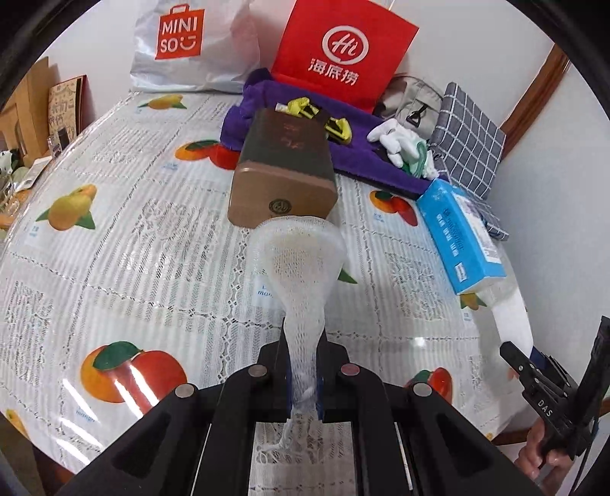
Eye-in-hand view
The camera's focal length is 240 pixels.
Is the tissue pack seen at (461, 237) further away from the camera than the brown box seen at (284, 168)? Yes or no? yes
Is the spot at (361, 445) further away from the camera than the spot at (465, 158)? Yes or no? no
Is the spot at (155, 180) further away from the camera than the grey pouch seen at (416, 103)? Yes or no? no
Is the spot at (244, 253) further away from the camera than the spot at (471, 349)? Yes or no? no
